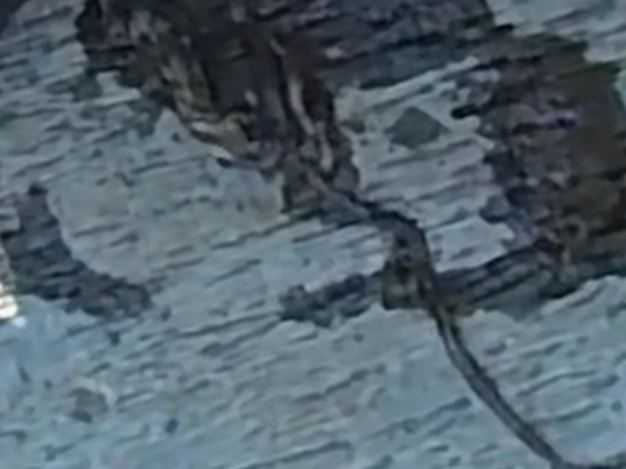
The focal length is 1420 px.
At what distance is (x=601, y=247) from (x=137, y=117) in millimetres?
166

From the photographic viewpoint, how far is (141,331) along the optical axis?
0.478m

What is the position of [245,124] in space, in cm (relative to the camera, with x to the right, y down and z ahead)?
(-2.4, -3.8, 49.4)

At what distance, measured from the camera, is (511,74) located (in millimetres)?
515

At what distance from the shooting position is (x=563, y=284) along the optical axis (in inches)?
19.45

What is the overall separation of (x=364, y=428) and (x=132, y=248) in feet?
0.326

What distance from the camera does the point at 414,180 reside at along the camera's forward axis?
502mm

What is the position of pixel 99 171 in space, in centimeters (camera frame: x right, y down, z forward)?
(-7.5, -2.2, 49.4)

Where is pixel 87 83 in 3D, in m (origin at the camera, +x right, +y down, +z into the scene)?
(-0.080, -0.054, 0.502)

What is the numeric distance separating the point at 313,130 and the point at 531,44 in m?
0.087

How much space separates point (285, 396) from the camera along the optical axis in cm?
47.4

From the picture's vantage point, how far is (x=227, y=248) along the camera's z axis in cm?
48.8

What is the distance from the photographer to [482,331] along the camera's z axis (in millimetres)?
486

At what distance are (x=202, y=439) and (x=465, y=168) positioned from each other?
0.132m

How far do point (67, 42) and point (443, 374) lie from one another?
0.581 ft

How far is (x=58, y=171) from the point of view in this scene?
494 millimetres

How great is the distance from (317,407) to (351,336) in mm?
26

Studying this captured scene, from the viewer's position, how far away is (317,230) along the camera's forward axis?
19.36 inches
